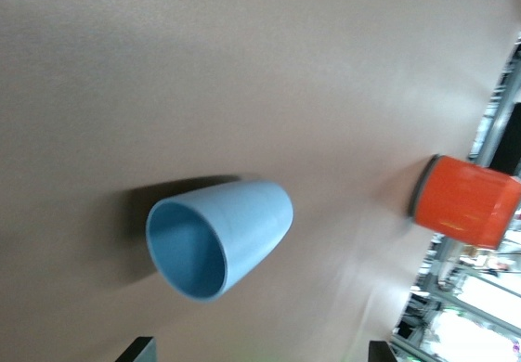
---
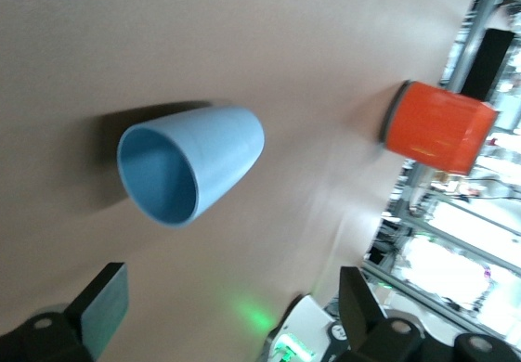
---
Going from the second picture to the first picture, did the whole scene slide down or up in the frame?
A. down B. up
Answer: A
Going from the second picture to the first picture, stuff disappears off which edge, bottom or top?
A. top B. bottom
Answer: B
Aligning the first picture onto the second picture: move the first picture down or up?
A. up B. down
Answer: A
